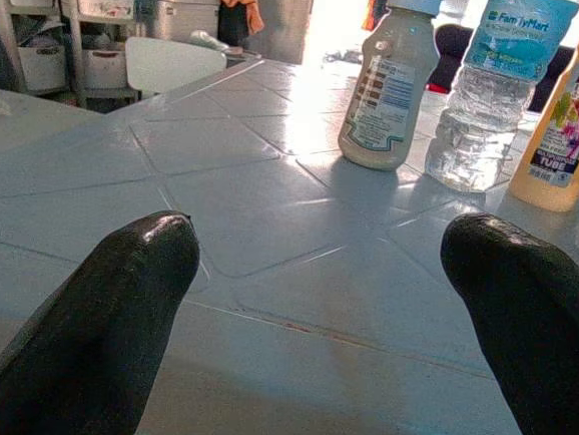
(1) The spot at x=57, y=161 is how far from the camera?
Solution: 24.6 cm
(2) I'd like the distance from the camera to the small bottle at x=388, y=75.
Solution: 29.5 cm
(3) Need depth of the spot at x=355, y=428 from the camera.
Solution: 13.0 cm
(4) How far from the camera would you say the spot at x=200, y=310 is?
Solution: 15.9 cm
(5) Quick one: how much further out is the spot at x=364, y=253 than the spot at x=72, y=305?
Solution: 15.6 cm
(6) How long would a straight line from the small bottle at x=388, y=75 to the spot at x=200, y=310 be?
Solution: 22.3 cm
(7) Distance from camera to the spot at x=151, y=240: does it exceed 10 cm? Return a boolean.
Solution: False
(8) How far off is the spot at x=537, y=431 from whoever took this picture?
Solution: 7.0 cm
